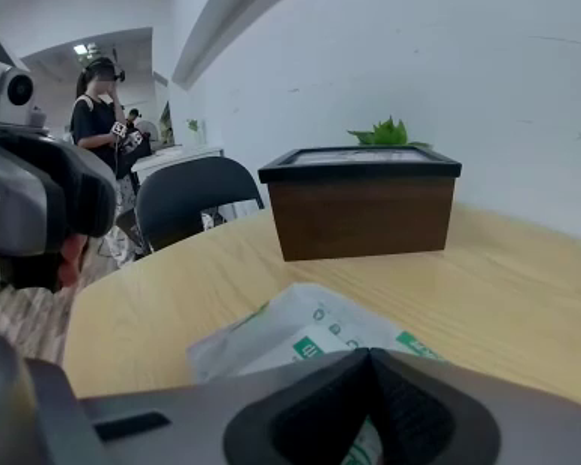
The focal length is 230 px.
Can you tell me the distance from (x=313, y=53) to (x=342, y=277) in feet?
2.180

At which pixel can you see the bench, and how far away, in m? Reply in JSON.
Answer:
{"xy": [532, 292], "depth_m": 0.136}

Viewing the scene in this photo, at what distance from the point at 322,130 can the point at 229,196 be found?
0.433 m

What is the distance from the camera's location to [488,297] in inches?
6.07

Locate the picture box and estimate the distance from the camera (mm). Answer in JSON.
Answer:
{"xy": [361, 205], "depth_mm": 232}

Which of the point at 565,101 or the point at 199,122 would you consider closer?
the point at 565,101

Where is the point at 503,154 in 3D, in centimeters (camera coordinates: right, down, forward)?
(34.1, -14.0, 25.6)

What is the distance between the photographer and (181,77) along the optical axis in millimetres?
2150

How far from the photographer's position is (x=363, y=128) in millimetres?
516

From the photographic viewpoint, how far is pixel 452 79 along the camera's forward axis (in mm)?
291

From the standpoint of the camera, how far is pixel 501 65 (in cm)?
20.7

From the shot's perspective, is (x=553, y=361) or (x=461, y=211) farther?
(x=461, y=211)

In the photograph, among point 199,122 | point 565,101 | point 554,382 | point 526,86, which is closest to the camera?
point 554,382

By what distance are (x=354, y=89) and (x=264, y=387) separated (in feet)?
2.002

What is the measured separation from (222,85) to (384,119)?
1.240m

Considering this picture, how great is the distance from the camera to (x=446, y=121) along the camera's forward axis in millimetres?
330

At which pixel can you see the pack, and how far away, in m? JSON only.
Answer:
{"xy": [292, 328], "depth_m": 0.143}

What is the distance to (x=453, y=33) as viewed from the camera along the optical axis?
254 mm

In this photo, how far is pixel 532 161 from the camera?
21.5 centimetres

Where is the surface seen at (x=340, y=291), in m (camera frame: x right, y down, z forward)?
(0.048, 0.059, 0.217)
